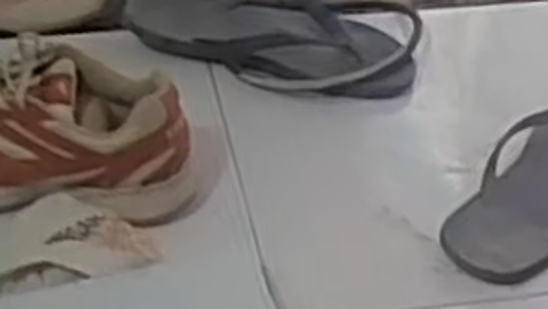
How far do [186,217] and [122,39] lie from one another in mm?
263

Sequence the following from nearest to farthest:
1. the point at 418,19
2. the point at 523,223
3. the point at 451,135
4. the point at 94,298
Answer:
the point at 94,298 < the point at 523,223 < the point at 451,135 < the point at 418,19

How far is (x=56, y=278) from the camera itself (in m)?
0.91

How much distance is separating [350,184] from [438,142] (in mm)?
111

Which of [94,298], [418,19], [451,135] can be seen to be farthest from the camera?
[418,19]

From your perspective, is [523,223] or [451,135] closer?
[523,223]

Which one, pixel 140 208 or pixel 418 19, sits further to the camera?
pixel 418 19

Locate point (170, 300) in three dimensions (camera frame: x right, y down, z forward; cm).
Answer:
(-7.8, 11.0, 89.4)

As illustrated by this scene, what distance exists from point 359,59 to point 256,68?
9.9 centimetres

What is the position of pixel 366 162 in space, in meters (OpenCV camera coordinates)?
(0.082, 0.007, 1.046)

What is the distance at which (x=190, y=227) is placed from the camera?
0.97 metres

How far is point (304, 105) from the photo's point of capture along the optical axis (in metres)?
1.09

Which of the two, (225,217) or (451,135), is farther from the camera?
(451,135)

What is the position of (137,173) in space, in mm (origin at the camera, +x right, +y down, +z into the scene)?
(-110, 15, 956)

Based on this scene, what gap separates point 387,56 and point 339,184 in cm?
17.8

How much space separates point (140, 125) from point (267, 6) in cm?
28.3

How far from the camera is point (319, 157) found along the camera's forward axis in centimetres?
103.6

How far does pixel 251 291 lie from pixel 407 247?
0.487 feet

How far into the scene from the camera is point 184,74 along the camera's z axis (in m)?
1.15

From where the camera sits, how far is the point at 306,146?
3.437ft

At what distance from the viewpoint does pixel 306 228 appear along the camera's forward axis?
3.224ft

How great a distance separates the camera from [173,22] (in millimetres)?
1141

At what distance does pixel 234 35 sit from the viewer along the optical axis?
3.699 feet
